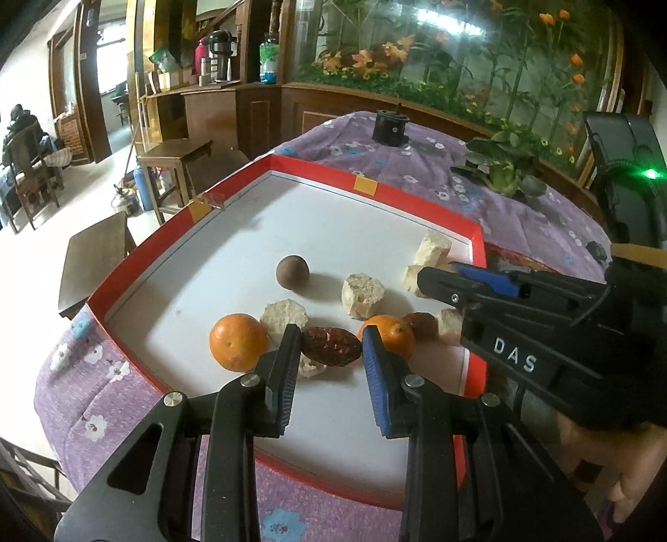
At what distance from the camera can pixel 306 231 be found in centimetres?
23.2

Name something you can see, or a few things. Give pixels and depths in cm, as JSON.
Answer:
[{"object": "red-rimmed white tray", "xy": [367, 186], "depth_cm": 27.0}, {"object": "black cylinder", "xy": [390, 127], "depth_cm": 41.8}, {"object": "dark red date", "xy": [332, 347], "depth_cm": 11.6}, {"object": "brown round fruit", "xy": [293, 272], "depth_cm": 17.2}, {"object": "leafy green vegetable", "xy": [502, 167], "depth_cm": 33.8}]

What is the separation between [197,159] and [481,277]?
132.8 cm

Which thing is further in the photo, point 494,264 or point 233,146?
point 233,146

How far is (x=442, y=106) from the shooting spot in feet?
3.298

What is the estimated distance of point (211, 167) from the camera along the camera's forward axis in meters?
1.063

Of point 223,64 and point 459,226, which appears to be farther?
point 223,64

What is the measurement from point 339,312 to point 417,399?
110mm

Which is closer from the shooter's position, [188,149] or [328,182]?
[328,182]

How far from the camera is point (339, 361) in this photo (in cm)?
11.6

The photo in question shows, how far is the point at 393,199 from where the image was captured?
10.55 inches

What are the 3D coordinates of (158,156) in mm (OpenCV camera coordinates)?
(-881, -597, 1003)

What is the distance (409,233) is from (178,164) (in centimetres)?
116.7

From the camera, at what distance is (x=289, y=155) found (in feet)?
1.109

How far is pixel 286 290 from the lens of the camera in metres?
0.185

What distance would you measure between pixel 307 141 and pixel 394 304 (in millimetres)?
320

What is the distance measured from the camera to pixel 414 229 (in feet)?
0.849

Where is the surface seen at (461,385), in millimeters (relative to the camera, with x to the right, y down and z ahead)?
(89, 77, 146)
